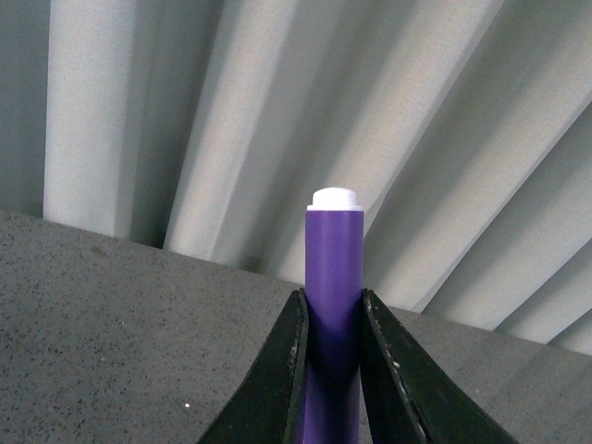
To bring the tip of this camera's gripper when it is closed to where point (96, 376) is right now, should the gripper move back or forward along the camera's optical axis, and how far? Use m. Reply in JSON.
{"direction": "forward", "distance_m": 0.145}

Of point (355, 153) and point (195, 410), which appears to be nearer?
point (195, 410)

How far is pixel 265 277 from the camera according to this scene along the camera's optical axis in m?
0.417

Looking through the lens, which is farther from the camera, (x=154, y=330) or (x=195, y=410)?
(x=154, y=330)

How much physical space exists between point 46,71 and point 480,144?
402 millimetres

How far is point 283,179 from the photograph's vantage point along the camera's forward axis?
0.390 meters

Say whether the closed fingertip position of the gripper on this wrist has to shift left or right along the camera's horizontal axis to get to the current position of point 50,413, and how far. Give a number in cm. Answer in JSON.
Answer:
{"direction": "left", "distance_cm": 15.5}

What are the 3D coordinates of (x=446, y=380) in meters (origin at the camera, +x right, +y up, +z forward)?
(0.027, -0.028, 0.066)

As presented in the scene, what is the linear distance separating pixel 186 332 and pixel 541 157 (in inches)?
14.40

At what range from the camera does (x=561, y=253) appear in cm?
43.4

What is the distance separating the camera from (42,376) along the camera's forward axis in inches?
9.17

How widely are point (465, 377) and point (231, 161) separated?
347mm

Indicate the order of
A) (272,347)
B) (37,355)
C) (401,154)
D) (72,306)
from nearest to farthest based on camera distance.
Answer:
(272,347) < (37,355) < (72,306) < (401,154)

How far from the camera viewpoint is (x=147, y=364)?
0.268 meters

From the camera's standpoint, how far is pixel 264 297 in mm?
383

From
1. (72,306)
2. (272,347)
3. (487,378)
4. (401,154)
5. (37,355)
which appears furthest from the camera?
(487,378)

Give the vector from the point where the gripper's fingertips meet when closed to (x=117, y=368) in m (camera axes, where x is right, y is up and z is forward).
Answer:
(-0.134, -0.077, 0.155)

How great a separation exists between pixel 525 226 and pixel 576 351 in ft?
0.936

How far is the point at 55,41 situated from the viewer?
27.3 cm

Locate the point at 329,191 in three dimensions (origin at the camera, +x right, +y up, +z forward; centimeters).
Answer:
(0.8, 0.9, 9.2)

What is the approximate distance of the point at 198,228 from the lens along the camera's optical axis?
0.376 m

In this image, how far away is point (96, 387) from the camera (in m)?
0.241

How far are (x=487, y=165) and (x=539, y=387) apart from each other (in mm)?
292

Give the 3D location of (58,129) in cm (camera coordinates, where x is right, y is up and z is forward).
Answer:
(-19.9, 8.3, 30.7)

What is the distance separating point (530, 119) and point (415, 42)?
14.0 cm

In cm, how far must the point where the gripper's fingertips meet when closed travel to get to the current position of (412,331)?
37.9
